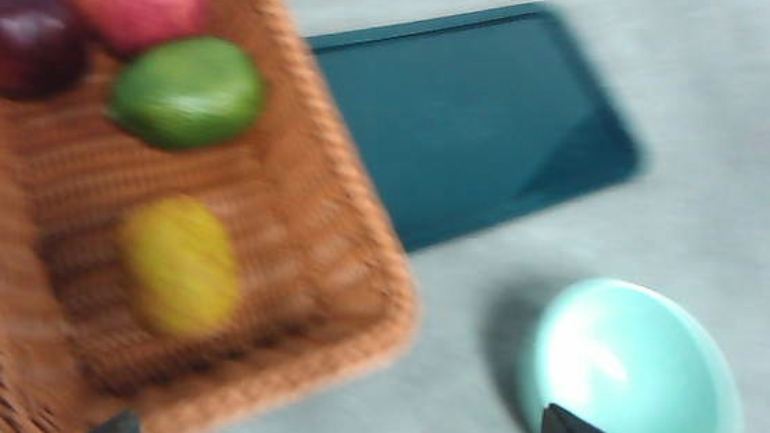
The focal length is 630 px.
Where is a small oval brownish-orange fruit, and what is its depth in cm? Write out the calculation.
Position in the image: (178, 267)
Opposite edges: (163, 201), (201, 337)
Span in pixels = √((201 − 163)² + (337 − 201)²) = 141 px
Physical span ≈ 6.8 cm
Depth = focal length × physical span ÷ span in pixels = 630 × 6.8 ÷ 141 = 30.4 cm
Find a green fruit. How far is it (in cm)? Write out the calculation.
Position in the image: (190, 92)
Opposite edges: (109, 109), (260, 79)
Span in pixels = √((260 − 109)² + (109 − 79)²) = 154 px
Physical span ≈ 8.1 cm
Depth = focal length × physical span ÷ span in pixels = 630 × 8.1 ÷ 154 = 33.1 cm
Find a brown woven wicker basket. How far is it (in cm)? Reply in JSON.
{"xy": [361, 238], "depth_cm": 32.7}
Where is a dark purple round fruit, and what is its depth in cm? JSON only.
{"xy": [21, 31], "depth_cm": 30.6}
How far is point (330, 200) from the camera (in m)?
0.339
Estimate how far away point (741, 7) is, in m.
0.602
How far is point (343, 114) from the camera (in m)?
0.417
